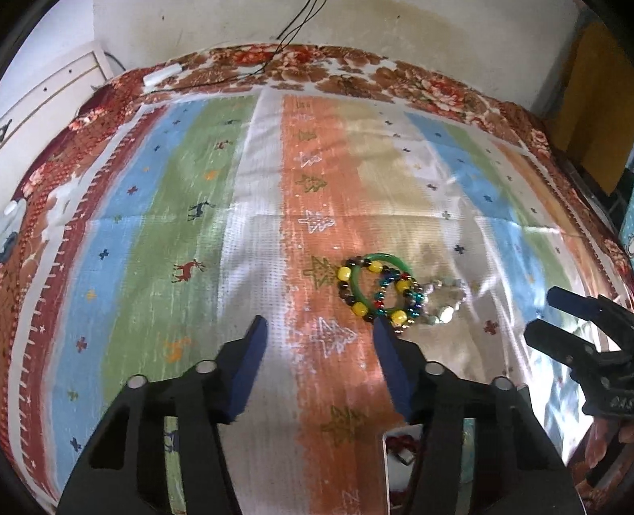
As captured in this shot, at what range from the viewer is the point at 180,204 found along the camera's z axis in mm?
276

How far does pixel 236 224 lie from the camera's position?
270 millimetres

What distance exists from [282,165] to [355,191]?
0.11 meters

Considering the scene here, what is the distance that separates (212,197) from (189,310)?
0.498 feet

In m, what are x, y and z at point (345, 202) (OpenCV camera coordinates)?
(0.037, -0.072, 0.315)

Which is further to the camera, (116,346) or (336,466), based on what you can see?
(116,346)

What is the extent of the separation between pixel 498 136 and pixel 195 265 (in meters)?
1.01

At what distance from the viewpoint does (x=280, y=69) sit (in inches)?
23.24

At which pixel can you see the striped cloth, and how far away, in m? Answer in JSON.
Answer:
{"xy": [156, 237], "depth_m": 0.244}

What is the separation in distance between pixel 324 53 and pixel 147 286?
34.77 inches

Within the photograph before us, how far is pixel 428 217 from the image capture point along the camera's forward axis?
31.5 cm

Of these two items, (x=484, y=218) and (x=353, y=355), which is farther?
(x=484, y=218)

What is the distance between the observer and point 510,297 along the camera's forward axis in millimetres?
258

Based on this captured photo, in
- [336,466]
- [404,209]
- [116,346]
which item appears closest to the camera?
[336,466]

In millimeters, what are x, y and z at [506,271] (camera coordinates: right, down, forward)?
(275, 19, 281)

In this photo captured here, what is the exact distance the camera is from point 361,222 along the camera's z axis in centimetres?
29.8

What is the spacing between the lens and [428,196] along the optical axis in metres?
0.34

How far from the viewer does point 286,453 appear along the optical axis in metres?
0.15

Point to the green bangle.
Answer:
[382,284]
